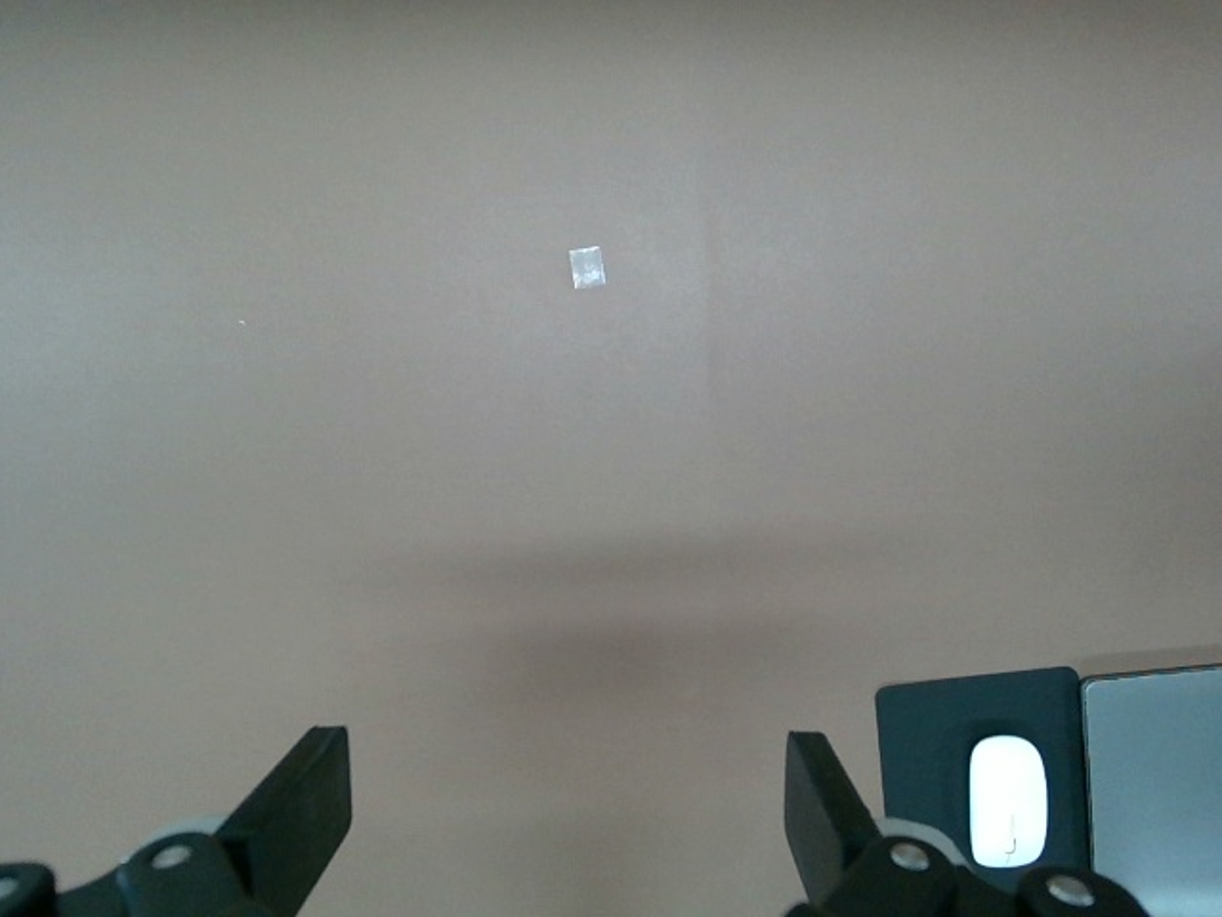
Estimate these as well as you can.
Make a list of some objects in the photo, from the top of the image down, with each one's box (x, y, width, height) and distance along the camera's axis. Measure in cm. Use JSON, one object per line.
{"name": "small clear plastic square", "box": [569, 246, 36, 44], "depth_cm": 57.2}
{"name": "silver laptop", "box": [1083, 667, 139, 250], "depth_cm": 58.3}
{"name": "black mouse pad", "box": [876, 667, 214, 223], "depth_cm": 59.7}
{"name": "white computer mouse", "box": [968, 736, 80, 131], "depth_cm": 59.1}

